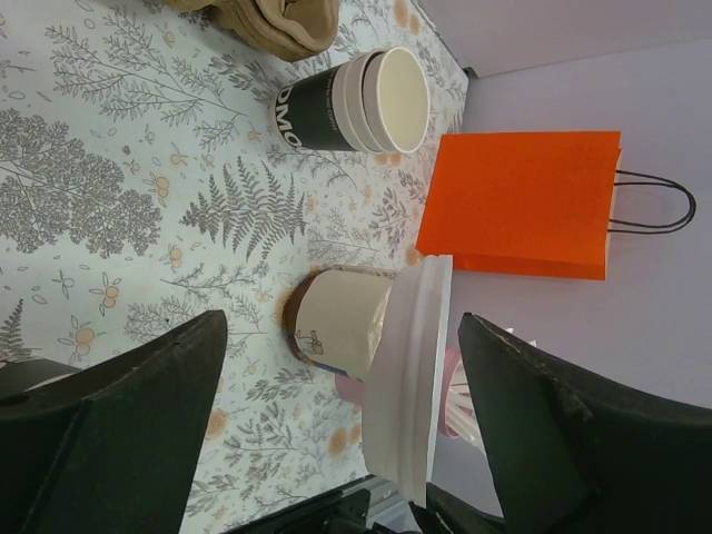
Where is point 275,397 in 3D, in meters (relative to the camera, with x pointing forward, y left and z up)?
(0.486, 0.080, -0.141)

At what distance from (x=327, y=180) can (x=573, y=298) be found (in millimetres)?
453

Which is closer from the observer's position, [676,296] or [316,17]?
[316,17]

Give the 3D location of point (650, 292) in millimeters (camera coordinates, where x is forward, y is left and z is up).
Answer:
(640, -449, -31)

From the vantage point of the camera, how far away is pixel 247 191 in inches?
16.87

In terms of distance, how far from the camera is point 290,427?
512mm

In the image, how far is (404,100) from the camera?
389mm

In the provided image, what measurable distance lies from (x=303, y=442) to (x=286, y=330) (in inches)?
5.87

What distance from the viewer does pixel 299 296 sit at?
1.579ft

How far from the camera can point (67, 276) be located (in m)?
0.307

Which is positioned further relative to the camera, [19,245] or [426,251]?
[426,251]

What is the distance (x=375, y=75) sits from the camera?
348 mm

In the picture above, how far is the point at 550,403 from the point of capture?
0.273ft

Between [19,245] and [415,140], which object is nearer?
[19,245]

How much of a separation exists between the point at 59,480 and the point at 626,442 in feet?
0.268

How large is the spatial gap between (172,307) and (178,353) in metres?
0.290

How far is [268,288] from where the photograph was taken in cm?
46.3

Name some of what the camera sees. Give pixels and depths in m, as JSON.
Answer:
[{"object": "cream tub", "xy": [339, 318], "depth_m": 0.441}, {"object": "lid", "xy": [407, 378], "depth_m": 0.144}]
